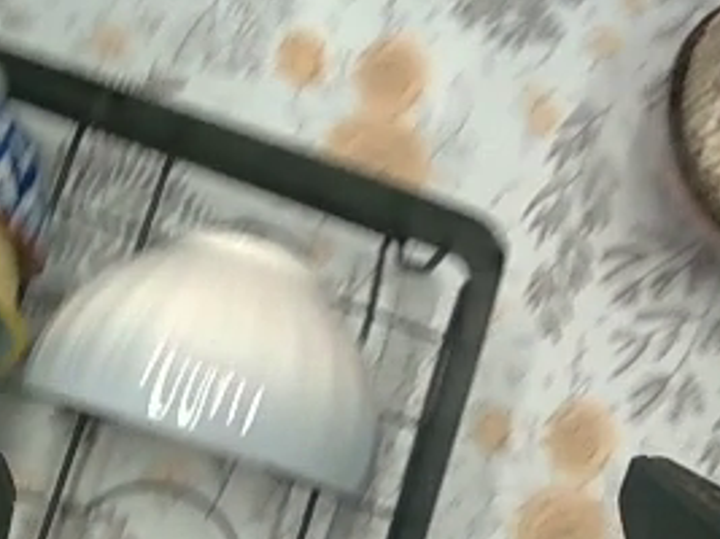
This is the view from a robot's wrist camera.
Q1. Is the white bowl at (203, 340) less broad than 16 centimeters?
1) Yes
2) No
A1. 1

Q2. If the camera stays put, does the white bowl at (203, 340) need to go right or left to end up horizontally centred?
1) right
2) left
A2. 1

